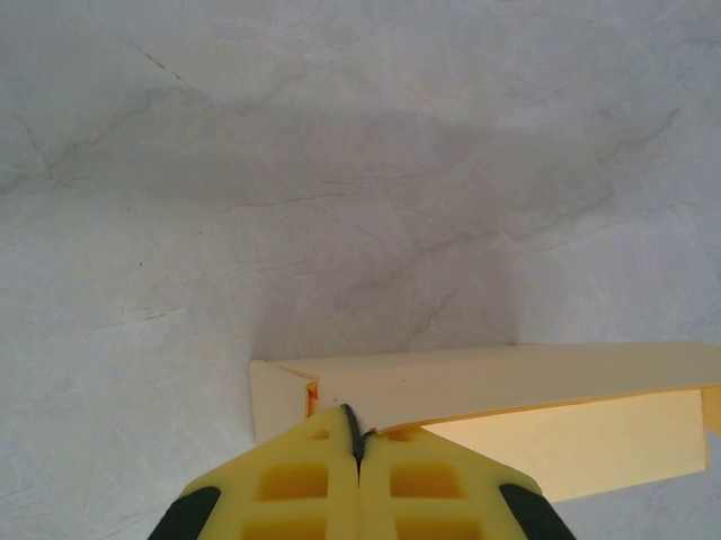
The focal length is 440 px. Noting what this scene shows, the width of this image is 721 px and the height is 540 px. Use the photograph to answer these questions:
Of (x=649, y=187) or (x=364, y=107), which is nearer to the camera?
(x=364, y=107)

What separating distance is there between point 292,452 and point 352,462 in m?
0.010

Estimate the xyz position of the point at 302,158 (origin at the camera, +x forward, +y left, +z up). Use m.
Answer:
(0.221, 0.026, 0.057)

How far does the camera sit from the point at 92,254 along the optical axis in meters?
0.186

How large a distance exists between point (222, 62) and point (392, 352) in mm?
166

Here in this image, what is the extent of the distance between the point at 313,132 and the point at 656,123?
0.254m

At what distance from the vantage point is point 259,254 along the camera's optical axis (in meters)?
0.210

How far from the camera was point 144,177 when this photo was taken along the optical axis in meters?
0.195

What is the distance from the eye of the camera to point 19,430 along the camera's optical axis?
17.4cm

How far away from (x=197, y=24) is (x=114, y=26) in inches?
1.41

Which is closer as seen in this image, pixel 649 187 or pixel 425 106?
pixel 425 106

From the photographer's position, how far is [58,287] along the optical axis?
181mm

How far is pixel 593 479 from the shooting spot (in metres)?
0.142

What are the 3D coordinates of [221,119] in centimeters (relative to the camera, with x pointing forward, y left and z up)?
(20.8, 6.3, 7.2)

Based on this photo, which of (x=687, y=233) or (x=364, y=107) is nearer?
(x=364, y=107)

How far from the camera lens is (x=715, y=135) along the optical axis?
33.4cm

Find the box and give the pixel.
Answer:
[541, 394]

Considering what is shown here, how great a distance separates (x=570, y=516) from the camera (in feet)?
0.874
